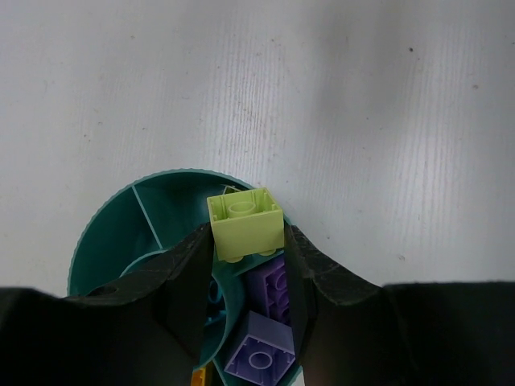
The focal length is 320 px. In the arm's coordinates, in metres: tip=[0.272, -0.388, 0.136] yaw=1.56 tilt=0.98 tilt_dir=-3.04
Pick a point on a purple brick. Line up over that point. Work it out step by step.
Purple brick: at (267, 287)
Where the gripper would land: (247, 231)
Error right in the picture ≈ 0.003 m
Error up in the picture ≈ -0.035 m
Picture right, in the arm's axes = (cos(yaw), sin(yaw)) = (cos(1.56), sin(1.56)) = (0.011, 1.000)
Picture up, in the arm's axes = (-sin(yaw), cos(yaw)) = (-1.000, 0.011)
Move = error right × picture right + error up × picture up = 0.003 × (0.011, 1.000) + (-0.035) × (-1.000, 0.011) = (0.035, 0.003) m
Goal = tip + move = (0.272, -0.388) + (0.035, 0.003) = (0.307, -0.385) m
Distance to move = √(0.035² + 0.003²) = 0.035 m
Already lined up (within 0.02 m)? 0.035 ≥ 0.02, so no
